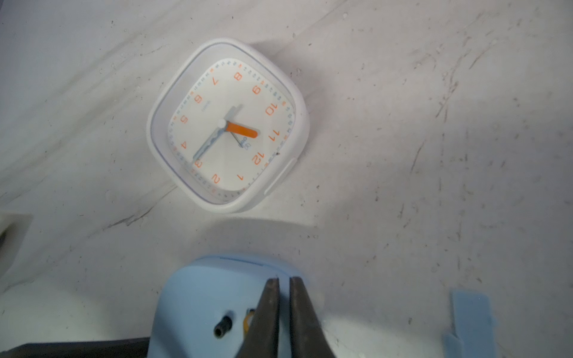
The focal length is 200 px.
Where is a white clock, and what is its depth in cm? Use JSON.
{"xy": [227, 122], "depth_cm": 12.9}
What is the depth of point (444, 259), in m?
0.115
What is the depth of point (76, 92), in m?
0.238
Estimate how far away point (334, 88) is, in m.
0.150
